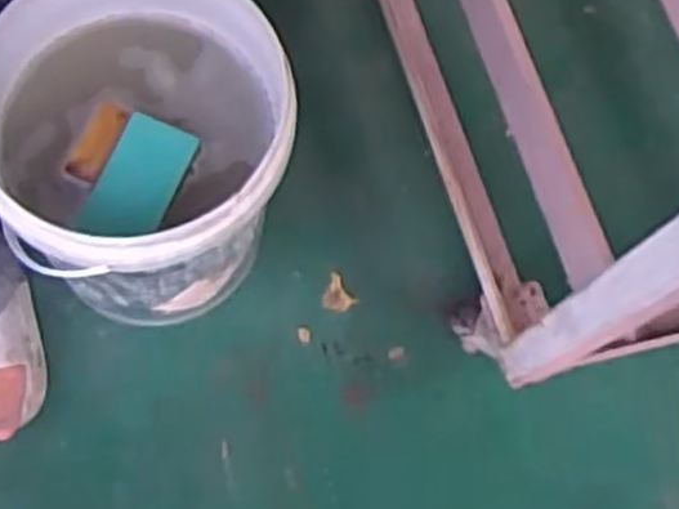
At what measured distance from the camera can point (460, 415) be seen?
3.669 ft

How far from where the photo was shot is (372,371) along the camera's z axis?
111.6 centimetres

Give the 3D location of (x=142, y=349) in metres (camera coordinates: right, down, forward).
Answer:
(-0.223, 0.103, 1.084)

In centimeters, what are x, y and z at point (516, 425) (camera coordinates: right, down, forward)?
(18.4, 17.9, 111.9)

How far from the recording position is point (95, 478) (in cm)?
103.5

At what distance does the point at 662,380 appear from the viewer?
1152 mm

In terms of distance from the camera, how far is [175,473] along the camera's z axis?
3.450 ft

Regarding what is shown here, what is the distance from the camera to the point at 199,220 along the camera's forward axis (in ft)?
2.630

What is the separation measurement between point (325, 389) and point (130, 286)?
281 mm

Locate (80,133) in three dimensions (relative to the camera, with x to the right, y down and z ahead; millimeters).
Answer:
(-246, -114, 886)

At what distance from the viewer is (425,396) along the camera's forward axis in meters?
1.119

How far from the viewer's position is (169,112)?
2.971 ft

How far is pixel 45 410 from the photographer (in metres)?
1.046

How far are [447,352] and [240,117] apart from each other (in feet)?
1.284
